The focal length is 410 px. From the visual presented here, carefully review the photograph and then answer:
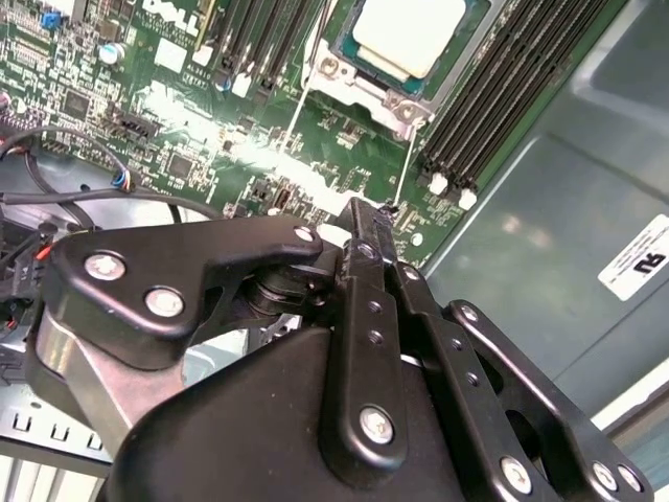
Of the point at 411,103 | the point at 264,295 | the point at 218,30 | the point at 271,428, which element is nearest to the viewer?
the point at 271,428

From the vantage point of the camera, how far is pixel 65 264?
0.214ft

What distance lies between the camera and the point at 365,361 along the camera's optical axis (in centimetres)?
7.5

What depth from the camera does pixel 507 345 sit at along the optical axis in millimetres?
112

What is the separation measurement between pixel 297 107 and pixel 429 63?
0.07 meters

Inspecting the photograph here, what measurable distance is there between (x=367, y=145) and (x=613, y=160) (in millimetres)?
117

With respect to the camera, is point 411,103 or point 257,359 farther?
point 411,103

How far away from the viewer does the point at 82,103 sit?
8.38 inches

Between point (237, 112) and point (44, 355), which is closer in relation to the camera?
point (44, 355)

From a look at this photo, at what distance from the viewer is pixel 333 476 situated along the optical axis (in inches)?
2.32

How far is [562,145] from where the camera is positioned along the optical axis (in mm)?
204

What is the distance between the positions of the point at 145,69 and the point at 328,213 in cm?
12.3

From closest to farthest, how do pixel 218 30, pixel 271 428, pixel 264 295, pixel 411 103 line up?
pixel 271 428 → pixel 264 295 → pixel 218 30 → pixel 411 103

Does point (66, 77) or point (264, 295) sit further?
point (66, 77)

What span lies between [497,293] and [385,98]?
114mm

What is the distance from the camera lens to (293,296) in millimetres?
111

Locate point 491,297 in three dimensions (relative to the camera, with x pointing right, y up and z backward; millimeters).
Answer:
(80, -25, -208)

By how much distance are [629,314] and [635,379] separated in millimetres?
27

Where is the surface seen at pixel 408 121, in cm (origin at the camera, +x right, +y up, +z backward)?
(4.0, 6.7, -21.9)

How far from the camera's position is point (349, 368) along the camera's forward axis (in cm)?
7.1

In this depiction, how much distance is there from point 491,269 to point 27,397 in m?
0.25

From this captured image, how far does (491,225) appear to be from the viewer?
9.12 inches

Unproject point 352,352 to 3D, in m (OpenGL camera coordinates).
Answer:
(0.004, -0.019, -0.075)
